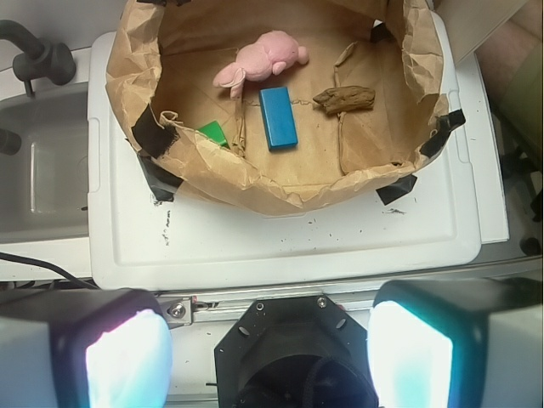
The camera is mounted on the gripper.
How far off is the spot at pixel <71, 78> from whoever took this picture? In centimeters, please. 32.4cm.
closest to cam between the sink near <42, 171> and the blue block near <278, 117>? I'd say the blue block.
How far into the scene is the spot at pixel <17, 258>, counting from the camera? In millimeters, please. The spot at pixel <17, 258> sits about 305mm away.
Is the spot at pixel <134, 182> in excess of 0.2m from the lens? yep
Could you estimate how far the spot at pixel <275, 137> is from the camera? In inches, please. 11.1in or so.
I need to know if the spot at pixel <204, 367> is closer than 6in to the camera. nope
